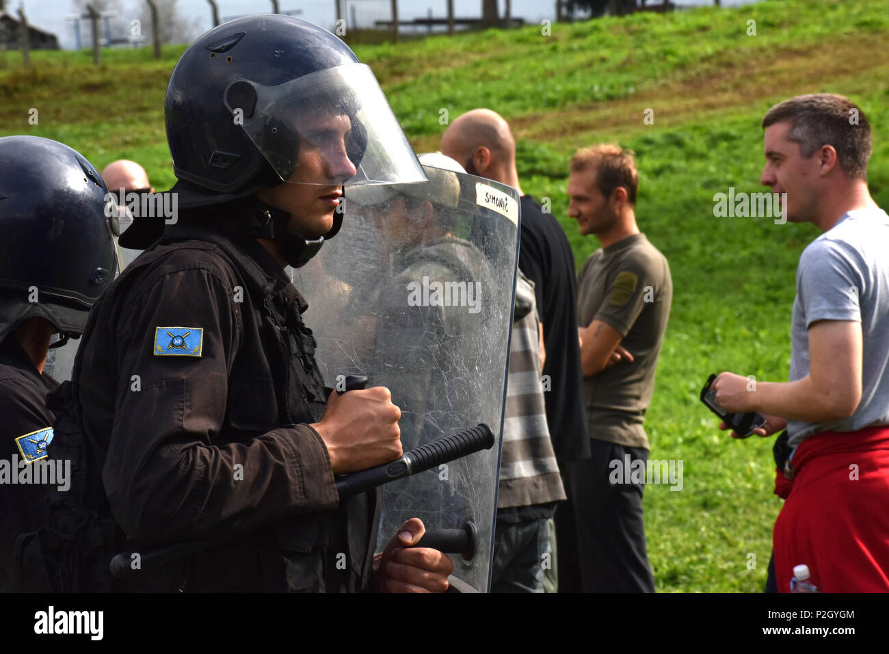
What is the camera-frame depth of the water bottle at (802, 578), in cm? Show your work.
Edges: (804, 564), (804, 593)
Actual size across the line of sight ≈ 8.4 cm
Apparent size = 593 − 564 = 29 px
Focal length ≈ 980 px
Distance from the camera = focal length × actual size / apparent size = 980 × 8.4 / 29 = 283.9 cm
